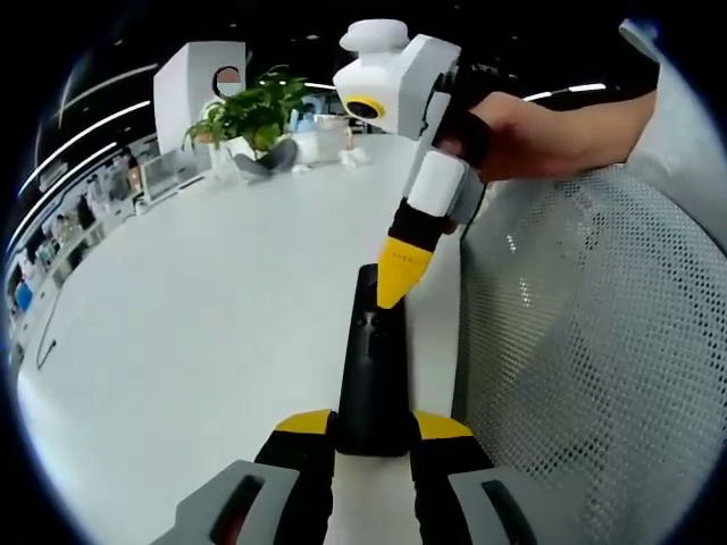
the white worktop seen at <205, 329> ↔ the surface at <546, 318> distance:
253 mm.
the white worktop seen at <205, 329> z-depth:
163 mm.
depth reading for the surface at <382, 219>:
297 mm.
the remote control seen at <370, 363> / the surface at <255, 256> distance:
190 mm.
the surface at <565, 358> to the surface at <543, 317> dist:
34 mm.
